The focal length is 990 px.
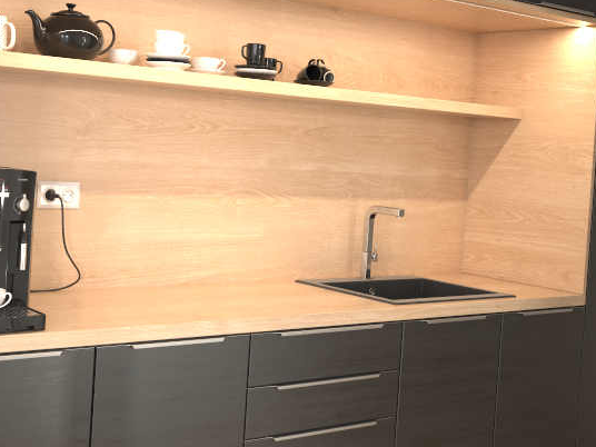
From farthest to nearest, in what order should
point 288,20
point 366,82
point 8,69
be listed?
point 366,82 > point 288,20 > point 8,69

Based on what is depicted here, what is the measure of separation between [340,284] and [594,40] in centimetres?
134

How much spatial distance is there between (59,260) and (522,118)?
201cm

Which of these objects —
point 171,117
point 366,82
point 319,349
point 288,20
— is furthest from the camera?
point 366,82

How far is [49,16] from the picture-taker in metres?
2.82

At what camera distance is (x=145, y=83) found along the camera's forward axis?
3068 millimetres

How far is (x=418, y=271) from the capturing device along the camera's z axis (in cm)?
414

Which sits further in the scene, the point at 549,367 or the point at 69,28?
the point at 549,367

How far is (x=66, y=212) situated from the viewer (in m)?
3.06

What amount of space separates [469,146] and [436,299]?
42.3 inches

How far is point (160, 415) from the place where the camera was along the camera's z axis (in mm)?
2658

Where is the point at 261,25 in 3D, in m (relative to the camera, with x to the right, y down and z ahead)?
(-0.13, -0.71, 3.48)

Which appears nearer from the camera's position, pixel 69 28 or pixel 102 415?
pixel 102 415

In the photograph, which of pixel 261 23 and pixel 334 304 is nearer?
pixel 334 304

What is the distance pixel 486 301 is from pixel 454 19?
112 centimetres

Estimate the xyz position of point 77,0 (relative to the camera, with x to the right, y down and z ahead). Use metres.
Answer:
(-0.69, -0.70, 3.01)

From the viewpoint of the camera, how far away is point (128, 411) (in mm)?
2590

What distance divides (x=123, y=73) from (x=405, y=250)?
1.64 metres

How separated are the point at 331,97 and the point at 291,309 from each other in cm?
80

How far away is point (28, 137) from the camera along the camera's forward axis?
2.95m

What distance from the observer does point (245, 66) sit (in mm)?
3225

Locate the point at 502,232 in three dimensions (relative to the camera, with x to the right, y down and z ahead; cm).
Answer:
(84, 4, 415)

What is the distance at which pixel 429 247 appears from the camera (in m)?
4.17
